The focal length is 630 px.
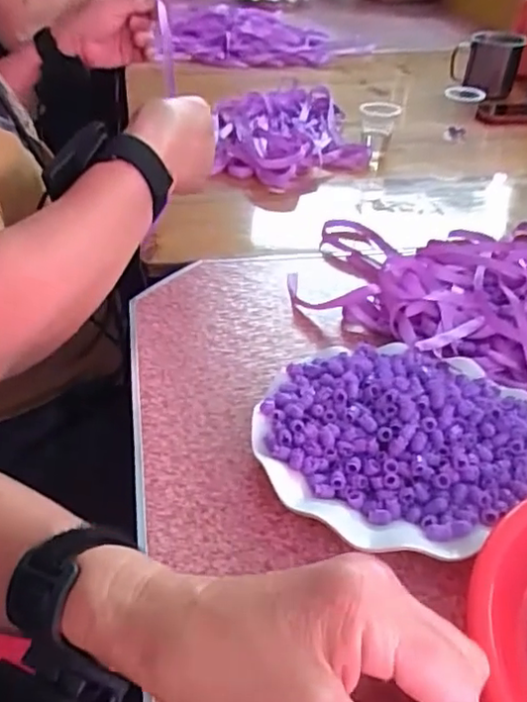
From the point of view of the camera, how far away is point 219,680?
7.28 inches

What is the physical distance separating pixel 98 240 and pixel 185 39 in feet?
3.32

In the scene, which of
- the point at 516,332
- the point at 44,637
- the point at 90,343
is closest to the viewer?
the point at 44,637

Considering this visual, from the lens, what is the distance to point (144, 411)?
1.434ft

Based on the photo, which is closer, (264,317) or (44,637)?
(44,637)

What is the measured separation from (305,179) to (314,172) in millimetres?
16

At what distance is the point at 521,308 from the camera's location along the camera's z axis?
1.680 feet

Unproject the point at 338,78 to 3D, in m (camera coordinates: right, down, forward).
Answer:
(0.123, -0.455, 1.218)

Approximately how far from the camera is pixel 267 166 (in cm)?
78.4

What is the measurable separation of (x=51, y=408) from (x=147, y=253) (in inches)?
7.29

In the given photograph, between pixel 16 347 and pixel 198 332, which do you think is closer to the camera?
pixel 16 347

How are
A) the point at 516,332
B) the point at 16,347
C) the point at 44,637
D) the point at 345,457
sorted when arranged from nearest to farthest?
1. the point at 44,637
2. the point at 345,457
3. the point at 16,347
4. the point at 516,332

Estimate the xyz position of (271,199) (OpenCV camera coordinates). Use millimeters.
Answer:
(6, -162, 763)

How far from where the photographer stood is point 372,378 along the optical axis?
1.370 ft

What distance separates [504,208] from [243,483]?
0.58m

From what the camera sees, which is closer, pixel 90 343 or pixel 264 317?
pixel 264 317

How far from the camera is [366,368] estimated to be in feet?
1.41

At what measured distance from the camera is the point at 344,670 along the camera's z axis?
7.42 inches

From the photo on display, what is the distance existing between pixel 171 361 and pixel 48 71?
54.1 centimetres

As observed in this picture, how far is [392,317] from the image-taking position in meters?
0.51

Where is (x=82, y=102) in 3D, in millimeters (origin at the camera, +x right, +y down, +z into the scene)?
(-230, -297, 841)

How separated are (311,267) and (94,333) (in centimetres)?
24.4

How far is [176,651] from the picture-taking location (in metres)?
0.19
